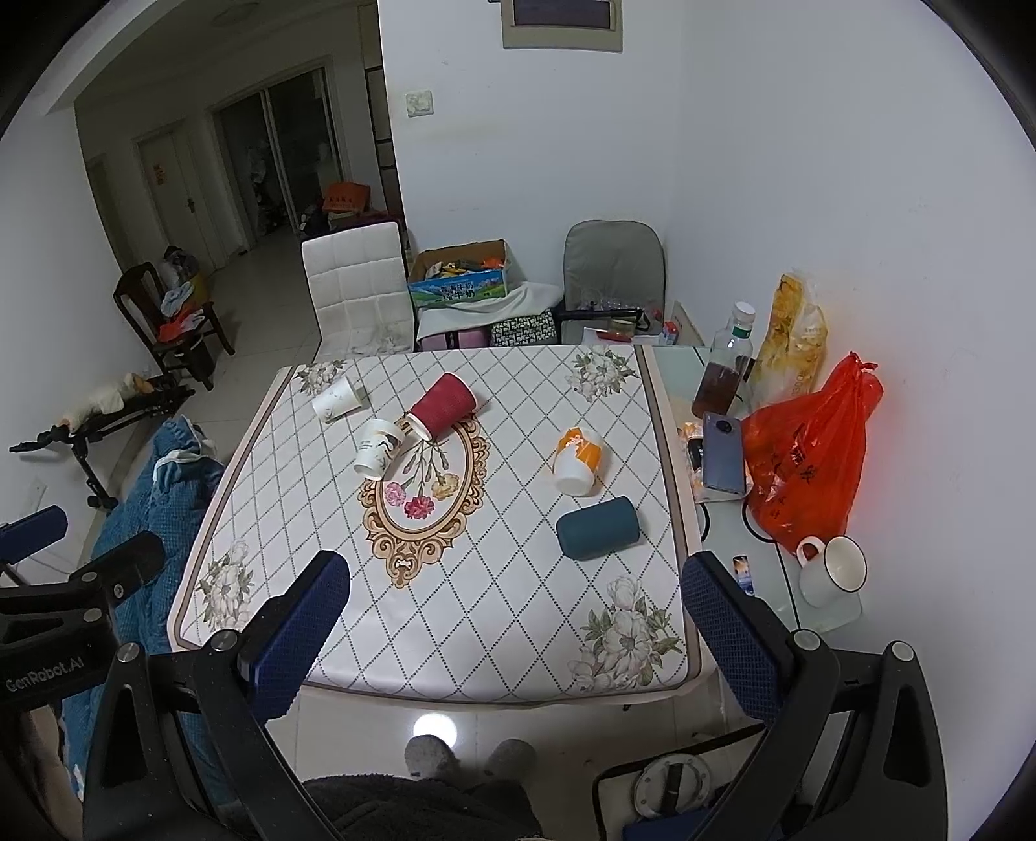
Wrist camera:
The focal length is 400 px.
**Suppose a fan blew on the white mug from the side that faces the centre of the picture. Which way would it get pushed, left or right?
A. left
B. right**
B.

**Using the usual image convention with the origin at the top-left corner, which has a greater row index: the bottle at x=724, y=372 or the white mug?
A. the white mug
B. the bottle**
A.

**To tow the white cup at x=336, y=396 over to the phone, which way should the robot drag it, left or right?
A. right
B. left**
A.

**Nudging the phone so it sits nearer the image's vertical centre line means moving it which way, right or left?
A. right
B. left**
B.

**In Hebrew reading order, which of the orange cup at x=575, y=460 or the printed cup at x=376, y=450 would be read last?
A. the printed cup
B. the orange cup**
A.

**To push the white cup at x=336, y=396 toward the white mug, which side of the white cup at x=336, y=396 does my hand go on, right or left, from the camera's view?
A. right
B. left**
B.

